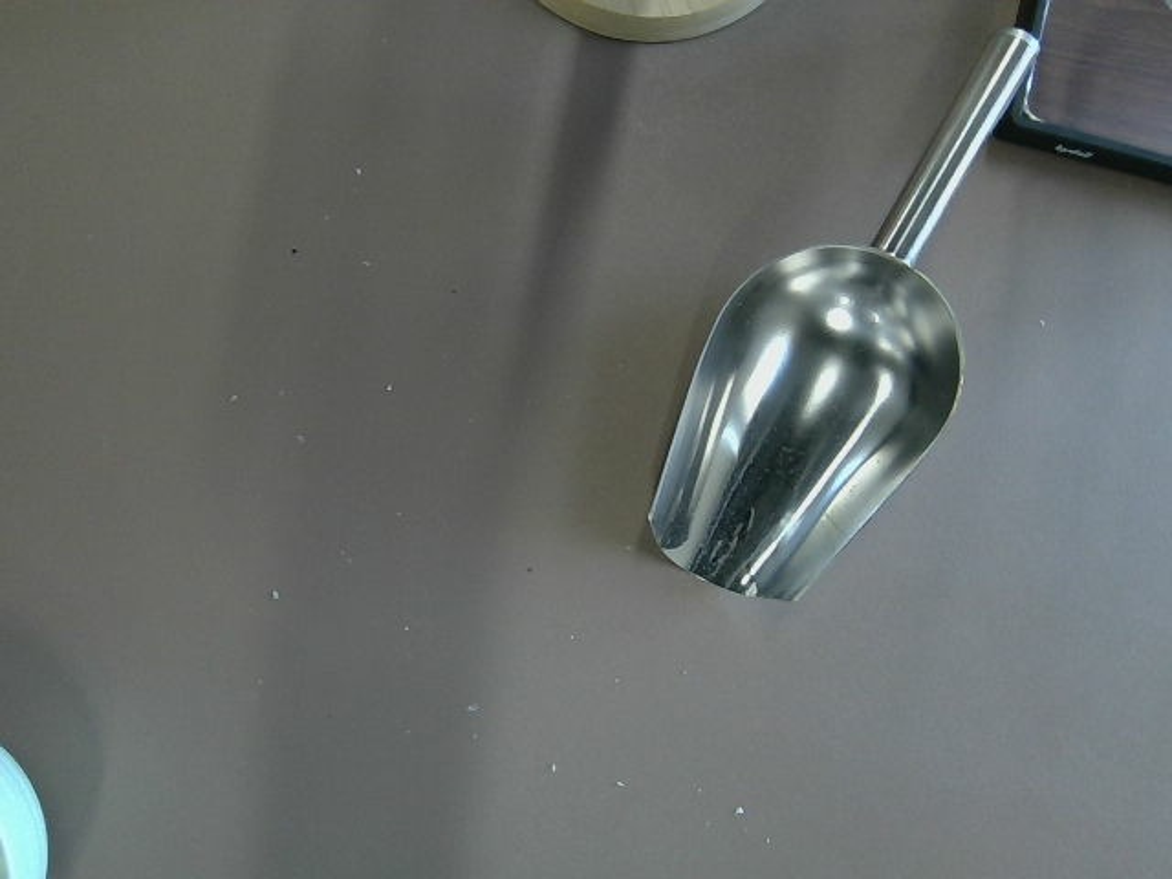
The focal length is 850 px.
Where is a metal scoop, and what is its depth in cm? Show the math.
Location: (806, 431)
Endpoints: (802, 251), (960, 386)
Size in pixels = √((960 − 802)² + (386 − 251)²) = 208 px
Real size ≈ 7.9 cm
Distance from the camera = focal length × real size / size in pixels = 850 × 7.9 / 208 = 32.3 cm
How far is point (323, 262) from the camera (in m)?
0.358
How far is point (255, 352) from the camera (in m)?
0.357
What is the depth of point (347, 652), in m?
0.356
